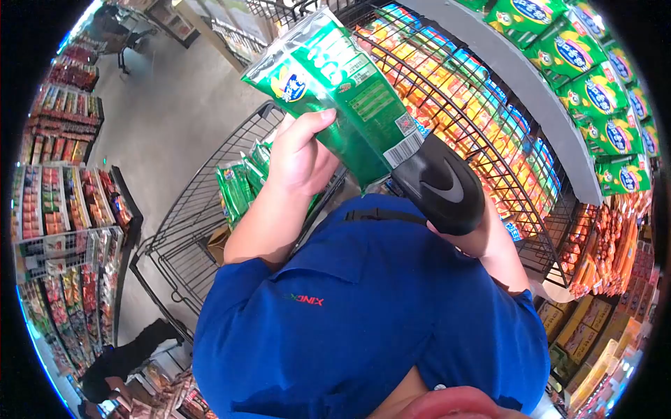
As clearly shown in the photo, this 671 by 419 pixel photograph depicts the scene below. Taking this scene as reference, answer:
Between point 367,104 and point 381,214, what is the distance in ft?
0.61

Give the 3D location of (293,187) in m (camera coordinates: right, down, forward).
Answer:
(-0.050, -0.037, 0.230)

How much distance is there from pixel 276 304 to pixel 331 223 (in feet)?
0.57

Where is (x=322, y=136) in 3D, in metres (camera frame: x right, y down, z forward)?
(-0.017, -0.089, 0.212)

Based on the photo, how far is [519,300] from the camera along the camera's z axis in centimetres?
21.4

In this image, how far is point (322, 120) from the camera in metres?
0.18

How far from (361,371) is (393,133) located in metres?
0.22

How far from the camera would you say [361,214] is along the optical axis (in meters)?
0.34

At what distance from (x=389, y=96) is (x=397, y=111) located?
1.7 cm

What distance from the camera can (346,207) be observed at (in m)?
0.38

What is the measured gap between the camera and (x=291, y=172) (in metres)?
0.21

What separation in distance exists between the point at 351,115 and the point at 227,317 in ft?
0.75

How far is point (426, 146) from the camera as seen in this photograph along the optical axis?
0.19 meters

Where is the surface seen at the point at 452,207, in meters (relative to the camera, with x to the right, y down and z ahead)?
(0.105, -0.013, 0.179)

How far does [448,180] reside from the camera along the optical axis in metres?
0.18

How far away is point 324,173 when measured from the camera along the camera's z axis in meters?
0.24

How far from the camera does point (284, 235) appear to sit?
0.929 feet
